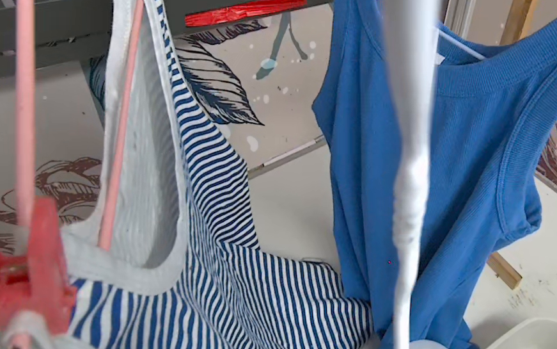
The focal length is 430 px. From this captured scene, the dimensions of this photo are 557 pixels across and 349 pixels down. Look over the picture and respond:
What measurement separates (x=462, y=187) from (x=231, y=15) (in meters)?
0.27

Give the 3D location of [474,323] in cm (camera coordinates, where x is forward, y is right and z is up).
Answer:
(54.6, 26.7, -19.1)

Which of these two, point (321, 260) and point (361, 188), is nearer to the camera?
point (361, 188)

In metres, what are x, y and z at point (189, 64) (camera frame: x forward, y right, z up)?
(0.665, -0.116, 0.148)

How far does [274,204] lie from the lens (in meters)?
0.71

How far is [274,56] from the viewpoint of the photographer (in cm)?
73.2

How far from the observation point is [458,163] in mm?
342

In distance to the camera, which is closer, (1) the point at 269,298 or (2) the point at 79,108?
(1) the point at 269,298

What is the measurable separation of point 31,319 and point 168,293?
112 millimetres

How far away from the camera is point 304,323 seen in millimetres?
516

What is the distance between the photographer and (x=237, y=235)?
554mm

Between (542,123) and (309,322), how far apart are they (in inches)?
13.68

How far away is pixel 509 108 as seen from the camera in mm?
288

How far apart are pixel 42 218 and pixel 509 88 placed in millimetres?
281

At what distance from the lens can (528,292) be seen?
0.57 m

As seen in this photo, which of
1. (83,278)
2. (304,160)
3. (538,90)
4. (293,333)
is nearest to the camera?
(83,278)

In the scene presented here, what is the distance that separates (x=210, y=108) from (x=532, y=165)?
52.3 cm

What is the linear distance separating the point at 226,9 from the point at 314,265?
0.31m

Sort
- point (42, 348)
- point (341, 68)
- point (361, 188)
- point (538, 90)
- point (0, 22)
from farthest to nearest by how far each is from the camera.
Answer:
point (361, 188)
point (341, 68)
point (0, 22)
point (538, 90)
point (42, 348)

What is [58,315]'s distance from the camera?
13.7 cm

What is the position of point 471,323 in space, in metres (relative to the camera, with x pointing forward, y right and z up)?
(0.547, 0.262, -0.191)

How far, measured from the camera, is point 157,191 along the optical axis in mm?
306
